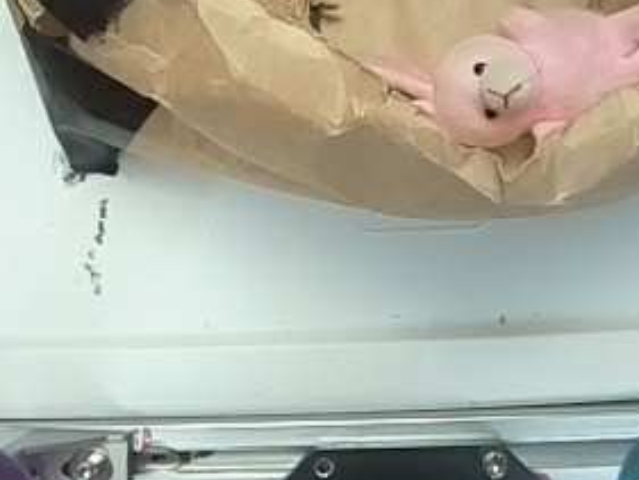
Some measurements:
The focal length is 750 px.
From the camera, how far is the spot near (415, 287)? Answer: Approx. 27.9 cm
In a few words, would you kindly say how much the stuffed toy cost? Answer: The photo can't tell me that.
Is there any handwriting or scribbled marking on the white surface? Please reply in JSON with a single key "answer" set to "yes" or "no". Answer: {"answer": "yes"}
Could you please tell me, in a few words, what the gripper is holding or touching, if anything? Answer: Nothing that can be seen.
